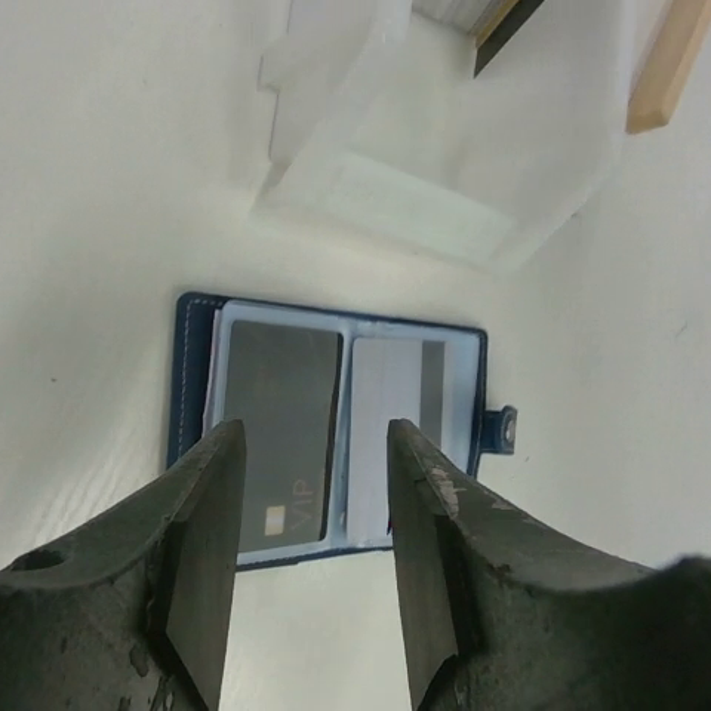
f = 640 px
- Please report the left/right offset of the dark grey VIP card @ x=280, y=388 from the gripper. I need it in inches. Use a full sentence.
- Relative to the jaws, the side-to-side position of the dark grey VIP card @ x=280, y=388 is 0.6 inches left.
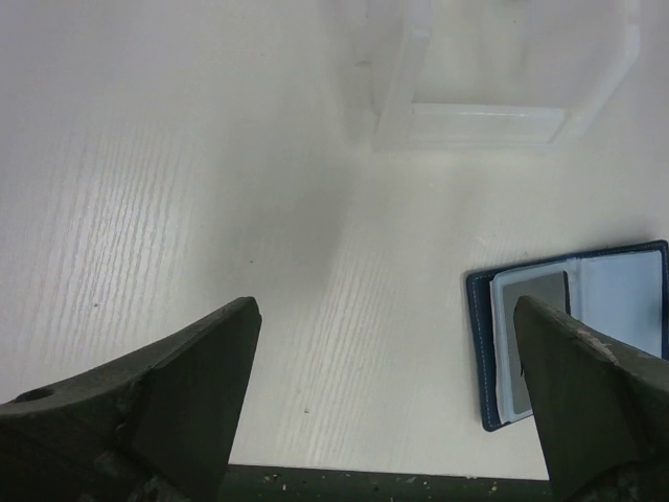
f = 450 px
- Please report the left/right offset of the card holder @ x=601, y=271 from the gripper. I need it in inches. Use a full sentence.
- Relative to the jaws, the side-to-side position of the card holder is 5.8 inches right.
